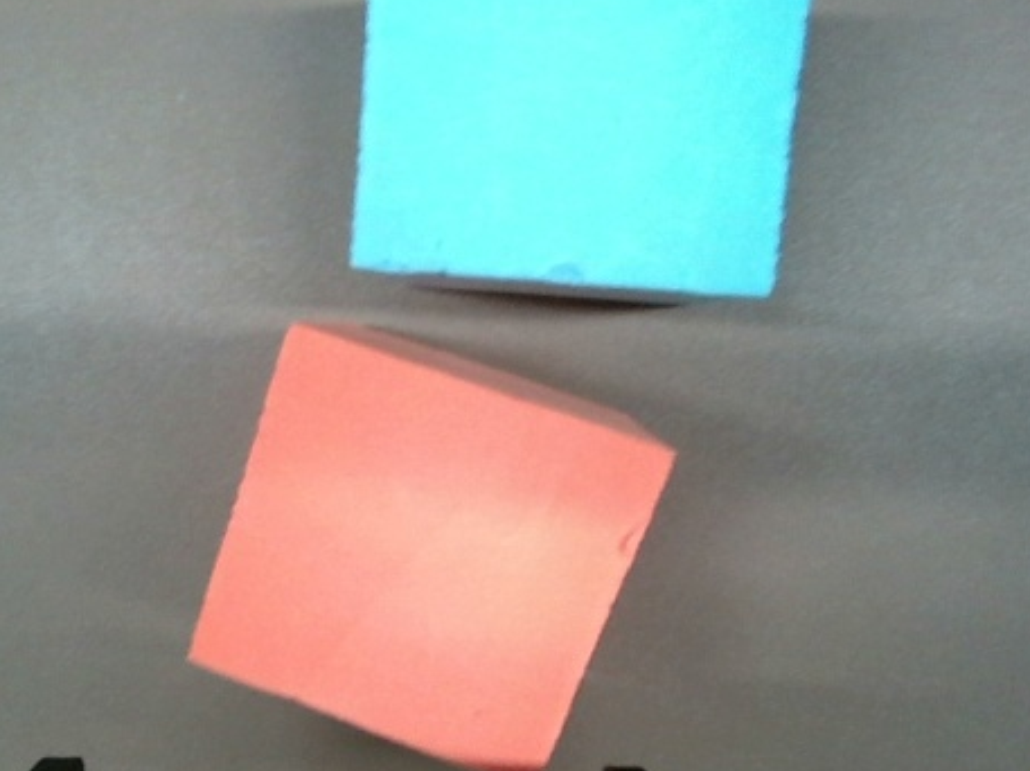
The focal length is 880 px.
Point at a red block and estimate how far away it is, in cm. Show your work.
Pixel: (436, 578)
Endpoints: (239, 482), (609, 614)
Size in pixels = sqrt((609 - 239)^2 + (614 - 482)^2) = 393 px
Real size: about 6.2 cm
Distance from the camera = focal length * real size / size in pixels = 880 * 6.2 / 393 = 13.9 cm
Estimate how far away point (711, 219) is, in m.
0.123
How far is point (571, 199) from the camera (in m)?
0.125
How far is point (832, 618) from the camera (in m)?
0.190
